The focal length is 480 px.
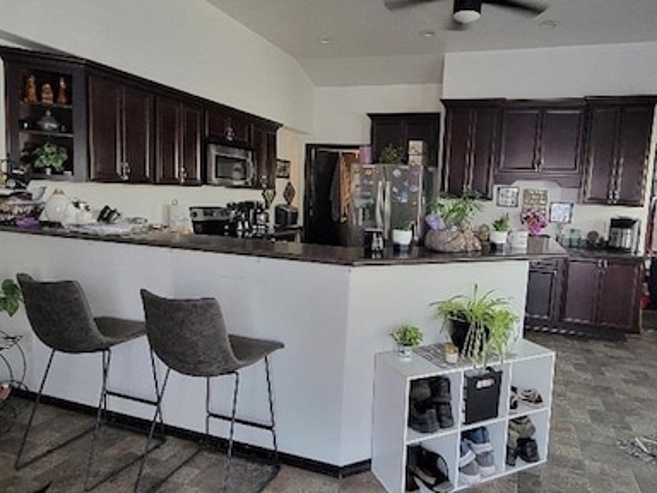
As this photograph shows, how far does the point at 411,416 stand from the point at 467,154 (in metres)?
3.77

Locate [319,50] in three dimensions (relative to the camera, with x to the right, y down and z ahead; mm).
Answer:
(-89, -2306, 5693)

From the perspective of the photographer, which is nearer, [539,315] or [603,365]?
[603,365]

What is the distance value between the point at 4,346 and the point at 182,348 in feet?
5.53

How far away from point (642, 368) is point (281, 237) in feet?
12.9

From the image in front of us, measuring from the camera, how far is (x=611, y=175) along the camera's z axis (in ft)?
15.6

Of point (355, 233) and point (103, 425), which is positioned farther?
point (355, 233)

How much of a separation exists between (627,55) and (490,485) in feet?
15.3

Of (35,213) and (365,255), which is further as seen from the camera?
(35,213)

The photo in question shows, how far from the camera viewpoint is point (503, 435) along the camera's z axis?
2.36 metres

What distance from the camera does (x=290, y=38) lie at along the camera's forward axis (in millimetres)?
5377

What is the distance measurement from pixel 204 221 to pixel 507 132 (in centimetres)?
336

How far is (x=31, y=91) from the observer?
3399mm

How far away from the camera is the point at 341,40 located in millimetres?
5219

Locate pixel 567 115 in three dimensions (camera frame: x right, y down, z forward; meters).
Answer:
(2.54, -1.39, 4.89)

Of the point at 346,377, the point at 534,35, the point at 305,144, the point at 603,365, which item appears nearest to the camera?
the point at 346,377

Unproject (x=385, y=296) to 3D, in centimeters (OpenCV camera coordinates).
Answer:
(29, 25, 236)

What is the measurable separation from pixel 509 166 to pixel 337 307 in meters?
3.66

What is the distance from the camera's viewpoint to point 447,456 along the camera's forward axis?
7.50 ft

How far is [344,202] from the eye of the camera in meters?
6.37

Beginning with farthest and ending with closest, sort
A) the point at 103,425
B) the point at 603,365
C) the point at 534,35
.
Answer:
the point at 534,35
the point at 603,365
the point at 103,425

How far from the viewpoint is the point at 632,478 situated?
2.32 m

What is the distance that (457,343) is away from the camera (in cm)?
230
